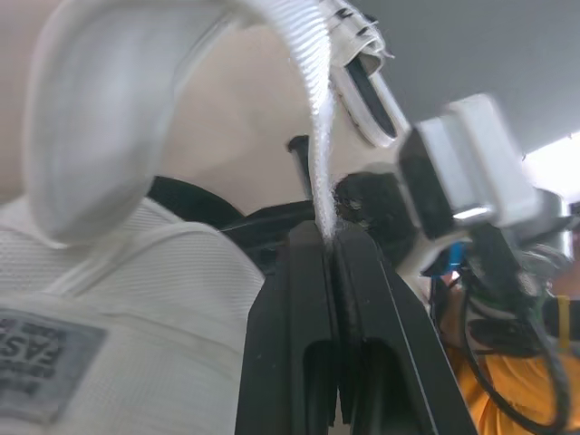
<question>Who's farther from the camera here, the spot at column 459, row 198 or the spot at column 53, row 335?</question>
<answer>The spot at column 459, row 198</answer>
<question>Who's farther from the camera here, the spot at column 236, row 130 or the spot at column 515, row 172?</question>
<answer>The spot at column 236, row 130</answer>
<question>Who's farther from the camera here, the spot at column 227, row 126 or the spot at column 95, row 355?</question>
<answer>The spot at column 227, row 126</answer>
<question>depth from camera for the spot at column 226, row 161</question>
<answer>232 millimeters</answer>
